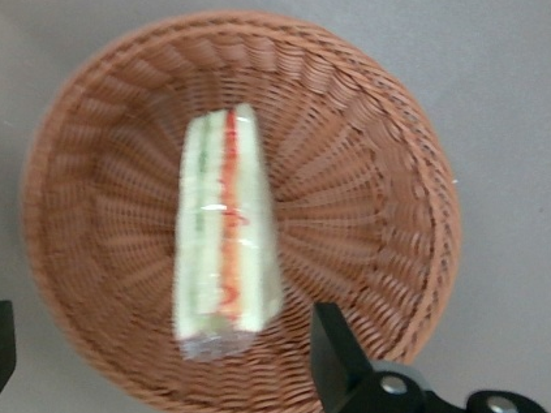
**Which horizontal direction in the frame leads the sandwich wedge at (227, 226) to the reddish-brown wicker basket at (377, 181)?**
right

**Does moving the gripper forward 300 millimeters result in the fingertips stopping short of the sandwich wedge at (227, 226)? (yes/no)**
no

